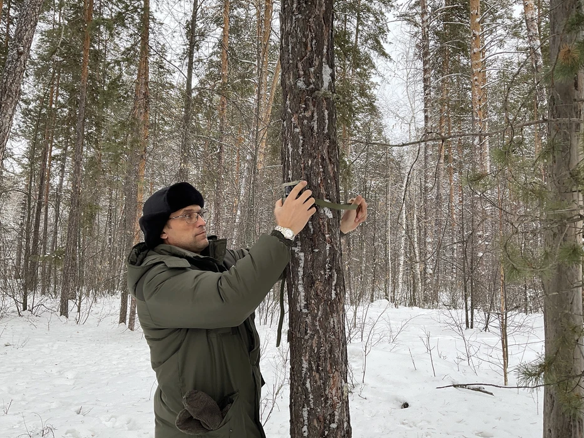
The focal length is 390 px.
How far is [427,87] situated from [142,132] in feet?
25.1

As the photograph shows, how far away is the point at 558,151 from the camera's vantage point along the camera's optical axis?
9.61 ft

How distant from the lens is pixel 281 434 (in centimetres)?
384

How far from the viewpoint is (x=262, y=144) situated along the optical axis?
11.4m

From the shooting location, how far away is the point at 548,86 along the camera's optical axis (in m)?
2.53

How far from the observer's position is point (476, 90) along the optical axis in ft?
29.2

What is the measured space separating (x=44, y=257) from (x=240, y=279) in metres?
11.6

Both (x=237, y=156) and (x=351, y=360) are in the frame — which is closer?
(x=351, y=360)

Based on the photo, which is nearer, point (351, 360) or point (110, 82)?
point (351, 360)

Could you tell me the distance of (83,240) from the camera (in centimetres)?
1200

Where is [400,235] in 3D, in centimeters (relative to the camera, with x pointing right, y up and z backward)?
(453, -68, -1629)

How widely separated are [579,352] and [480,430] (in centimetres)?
136

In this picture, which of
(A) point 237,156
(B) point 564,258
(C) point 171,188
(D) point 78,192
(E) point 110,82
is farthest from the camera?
(A) point 237,156

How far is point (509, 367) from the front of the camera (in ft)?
18.1

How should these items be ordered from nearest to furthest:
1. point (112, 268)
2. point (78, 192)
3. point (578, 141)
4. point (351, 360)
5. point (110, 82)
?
point (578, 141) < point (351, 360) < point (110, 82) < point (78, 192) < point (112, 268)

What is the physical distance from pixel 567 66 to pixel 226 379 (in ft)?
8.33

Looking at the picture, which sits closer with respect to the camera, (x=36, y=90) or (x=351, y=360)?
(x=351, y=360)

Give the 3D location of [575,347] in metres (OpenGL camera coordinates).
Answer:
(1.98, -0.90, -2.72)

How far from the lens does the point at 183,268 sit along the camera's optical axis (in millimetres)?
1692

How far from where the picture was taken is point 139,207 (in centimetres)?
907

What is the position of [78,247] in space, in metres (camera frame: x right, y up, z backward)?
(-6.53, -0.87, -11.94)

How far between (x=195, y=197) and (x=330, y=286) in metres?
0.85

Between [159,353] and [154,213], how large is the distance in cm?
67
